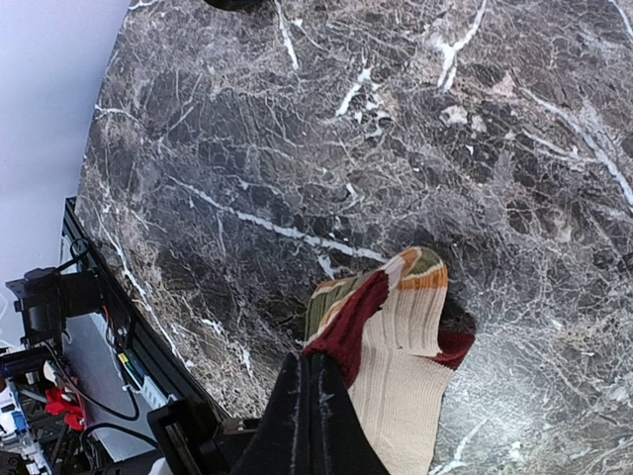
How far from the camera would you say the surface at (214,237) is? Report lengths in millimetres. I'd say 295 millimetres.
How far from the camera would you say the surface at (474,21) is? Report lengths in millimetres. I'd say 162 millimetres.
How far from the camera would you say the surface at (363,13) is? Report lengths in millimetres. I'd say 200 millimetres.
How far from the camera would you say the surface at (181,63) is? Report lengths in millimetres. I'd say 308 millimetres.
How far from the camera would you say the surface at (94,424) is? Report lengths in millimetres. I'd say 572 millimetres.
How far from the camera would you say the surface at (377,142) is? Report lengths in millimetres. I'd say 207 millimetres.
